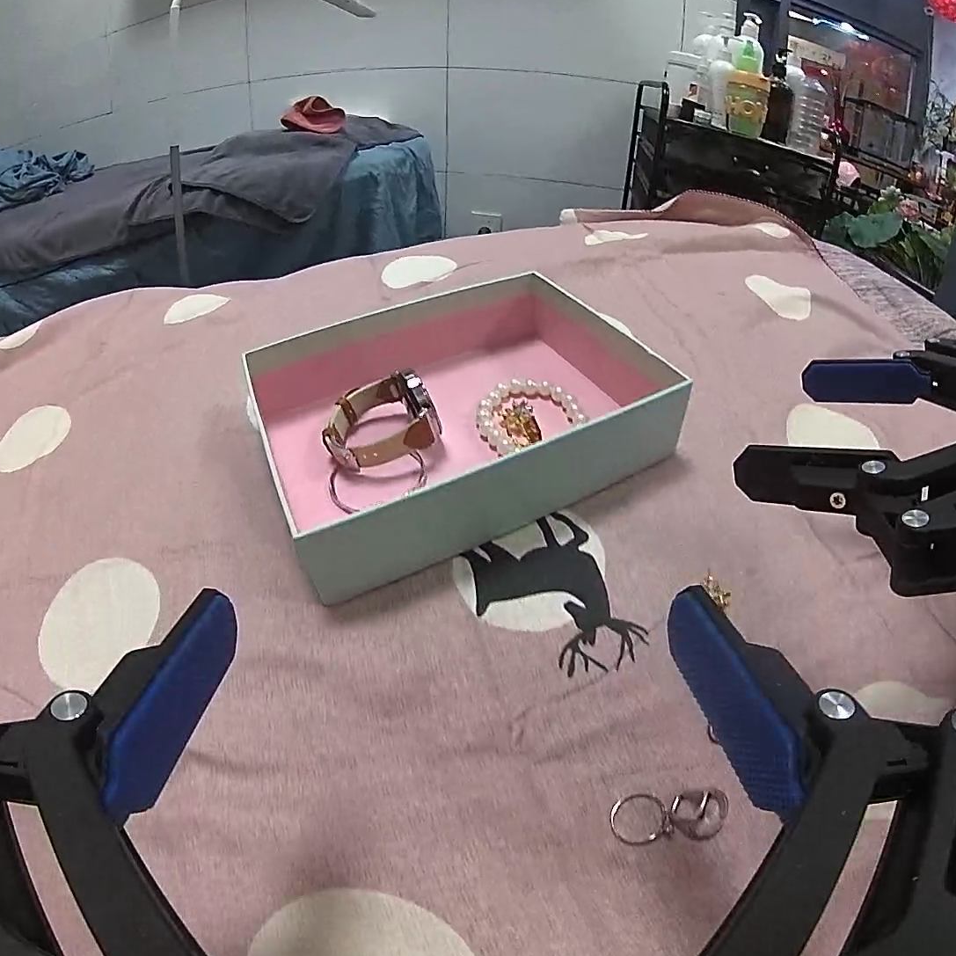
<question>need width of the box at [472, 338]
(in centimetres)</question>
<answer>My estimate is 21.3cm.</answer>
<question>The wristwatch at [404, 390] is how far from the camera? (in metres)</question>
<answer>Somewhere near 0.281m.</answer>
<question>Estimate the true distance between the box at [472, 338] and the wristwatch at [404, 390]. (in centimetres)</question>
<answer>Roughly 9.2cm.</answer>
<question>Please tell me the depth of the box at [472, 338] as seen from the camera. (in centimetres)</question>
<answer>Somewhere near 35.3cm.</answer>
